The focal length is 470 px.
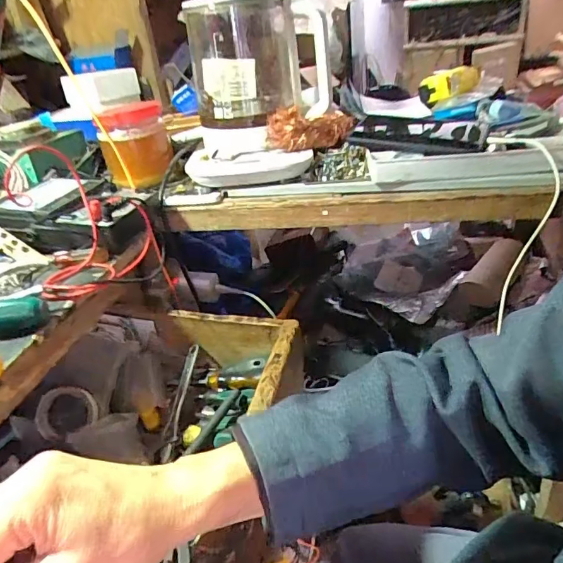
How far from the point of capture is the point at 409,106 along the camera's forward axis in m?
0.729

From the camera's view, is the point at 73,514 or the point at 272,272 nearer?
the point at 73,514

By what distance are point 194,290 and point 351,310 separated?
1.089ft

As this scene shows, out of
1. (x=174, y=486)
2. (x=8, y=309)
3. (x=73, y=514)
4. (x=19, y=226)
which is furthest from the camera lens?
(x=19, y=226)

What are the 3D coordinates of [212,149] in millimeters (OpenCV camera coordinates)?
(-96, -183, 656)

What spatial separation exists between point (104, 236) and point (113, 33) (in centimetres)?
71.4

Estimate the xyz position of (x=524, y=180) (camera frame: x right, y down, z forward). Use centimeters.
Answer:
(27.1, -11.3, 52.8)

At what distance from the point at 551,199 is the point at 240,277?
594 mm

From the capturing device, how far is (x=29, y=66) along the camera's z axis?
3.261 feet

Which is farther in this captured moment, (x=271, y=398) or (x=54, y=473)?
(x=271, y=398)

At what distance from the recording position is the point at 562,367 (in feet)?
0.937

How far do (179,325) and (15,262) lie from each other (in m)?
0.193

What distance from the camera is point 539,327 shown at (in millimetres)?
291

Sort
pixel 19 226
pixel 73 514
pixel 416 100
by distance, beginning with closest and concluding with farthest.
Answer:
1. pixel 73 514
2. pixel 19 226
3. pixel 416 100

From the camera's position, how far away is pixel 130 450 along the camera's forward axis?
483 millimetres

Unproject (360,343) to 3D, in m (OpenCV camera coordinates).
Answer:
(0.142, 0.112, 0.850)

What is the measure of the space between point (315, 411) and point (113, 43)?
101.3 cm

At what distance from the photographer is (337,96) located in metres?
0.758

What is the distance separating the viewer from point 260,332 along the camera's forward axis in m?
0.543

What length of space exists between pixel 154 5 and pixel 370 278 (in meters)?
0.894

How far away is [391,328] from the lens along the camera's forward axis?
33.42 inches

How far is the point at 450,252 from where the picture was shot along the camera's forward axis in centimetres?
91.3

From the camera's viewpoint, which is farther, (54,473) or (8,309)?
(8,309)
